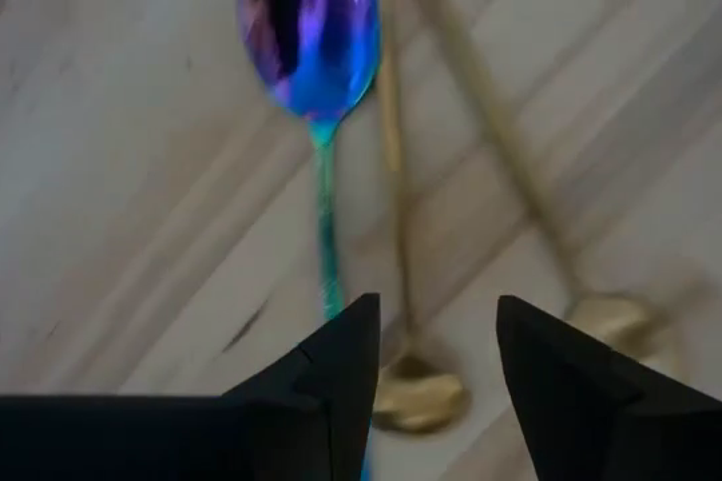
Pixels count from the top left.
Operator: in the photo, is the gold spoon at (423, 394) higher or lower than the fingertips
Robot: Lower.
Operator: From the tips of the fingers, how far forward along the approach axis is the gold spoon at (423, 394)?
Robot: 26 mm.
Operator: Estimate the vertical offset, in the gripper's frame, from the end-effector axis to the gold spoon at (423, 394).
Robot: Down: 45 mm.
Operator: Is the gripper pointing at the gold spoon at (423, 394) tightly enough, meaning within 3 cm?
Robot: No.
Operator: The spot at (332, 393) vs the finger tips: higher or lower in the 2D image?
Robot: Lower.
